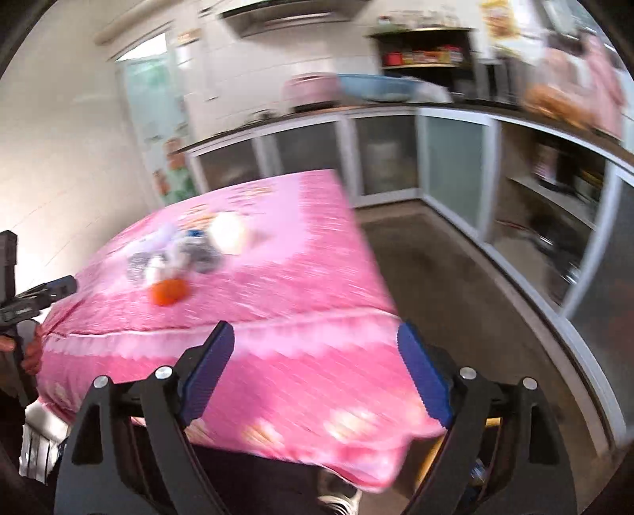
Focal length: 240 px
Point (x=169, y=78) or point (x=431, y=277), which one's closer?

Point (x=431, y=277) is the nearer one.

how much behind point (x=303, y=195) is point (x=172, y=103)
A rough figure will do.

About 118 centimetres further away.

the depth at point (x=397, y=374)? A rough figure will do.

Looks like 21 centimetres.

